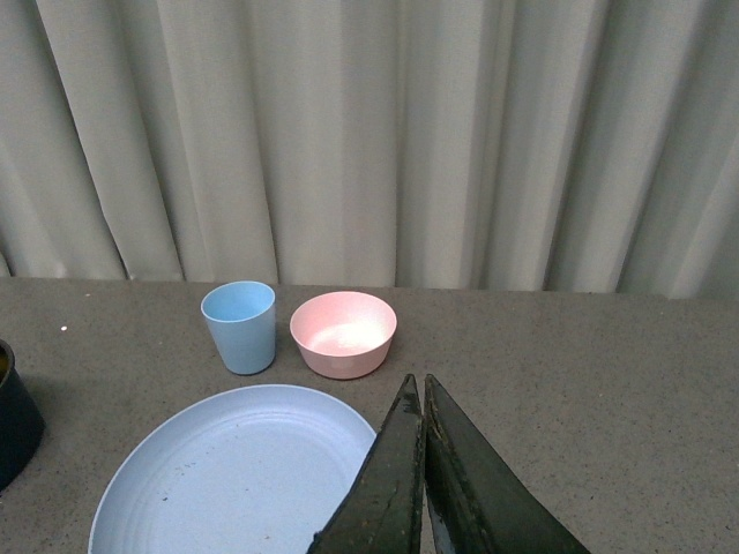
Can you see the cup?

Yes

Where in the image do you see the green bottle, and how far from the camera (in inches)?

Can't see any green bottle

